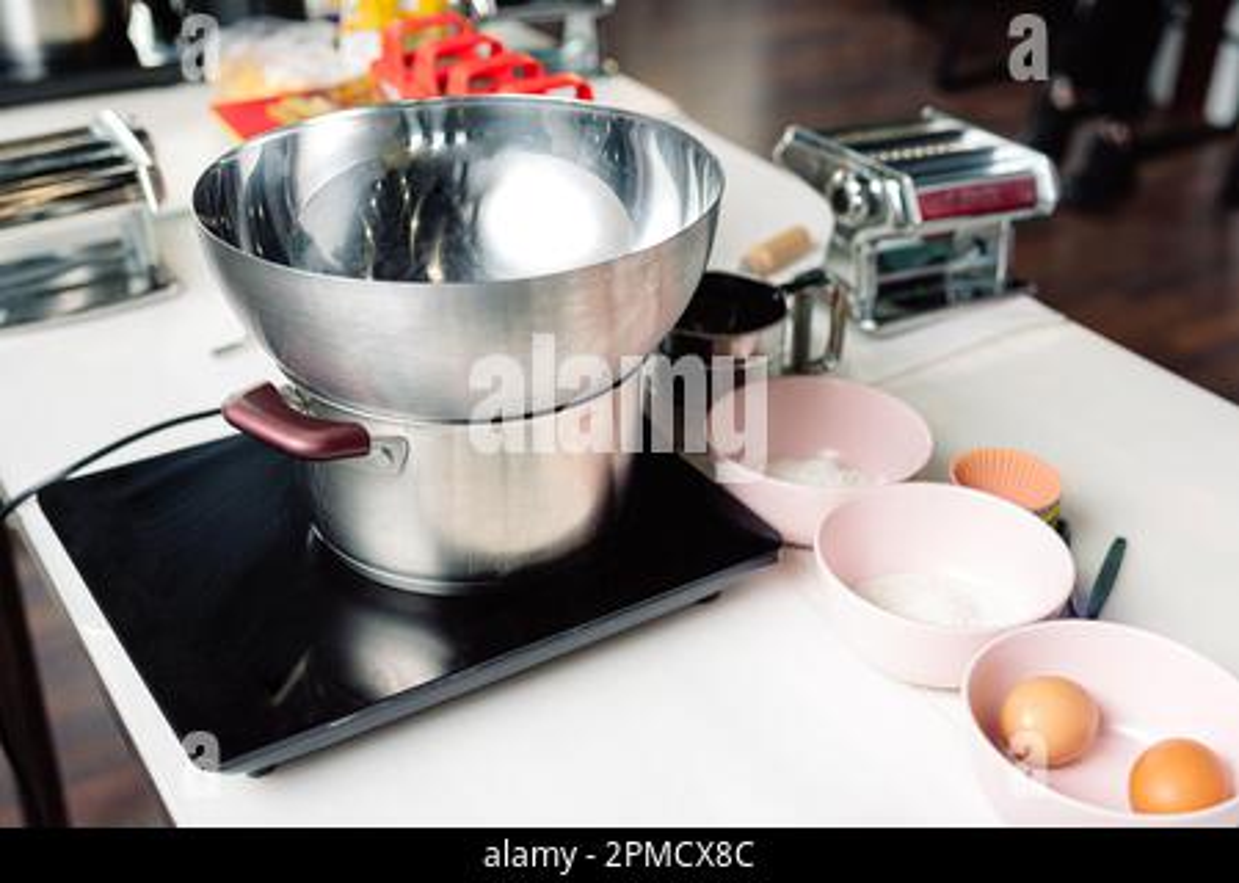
In real life, the stainless steel mixing bowl at pixel x=459, y=246 is about 1 foot long.
Looking through the camera, the black induction cooktop is about 4 feet away.
Seen from the camera, the stainless steel mixing bowl at pixel x=459, y=246 lies at a depth of 4 feet.
Measured point to point, the stainless steel mixing bowl at pixel x=459, y=246 and the brown egg at pixel x=1179, y=779 are 2 feet apart.
